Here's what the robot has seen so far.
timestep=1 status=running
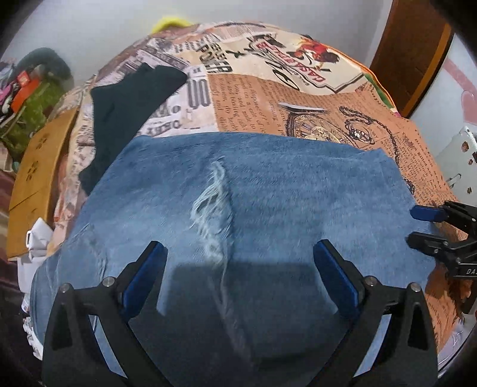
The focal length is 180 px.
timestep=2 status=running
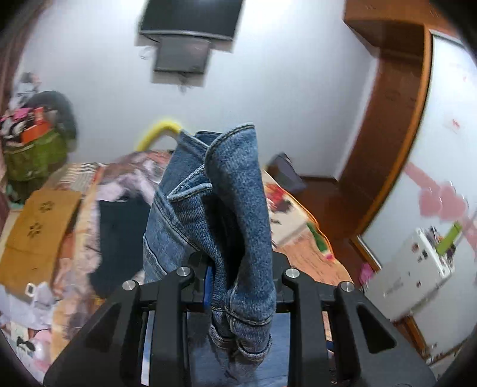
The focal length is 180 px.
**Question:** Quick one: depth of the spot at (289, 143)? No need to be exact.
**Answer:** approximately 182 cm

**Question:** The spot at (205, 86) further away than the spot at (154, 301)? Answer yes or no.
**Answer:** yes

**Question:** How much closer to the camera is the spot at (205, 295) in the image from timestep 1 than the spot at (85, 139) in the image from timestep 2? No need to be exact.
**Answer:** 102 cm

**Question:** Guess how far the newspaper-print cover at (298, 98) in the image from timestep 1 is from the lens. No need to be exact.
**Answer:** approximately 29 cm

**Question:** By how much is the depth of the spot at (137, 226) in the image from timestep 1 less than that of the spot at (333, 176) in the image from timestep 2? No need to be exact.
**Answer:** 219 cm

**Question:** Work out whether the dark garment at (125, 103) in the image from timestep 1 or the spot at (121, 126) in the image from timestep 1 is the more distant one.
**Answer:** the dark garment at (125, 103) in the image from timestep 1

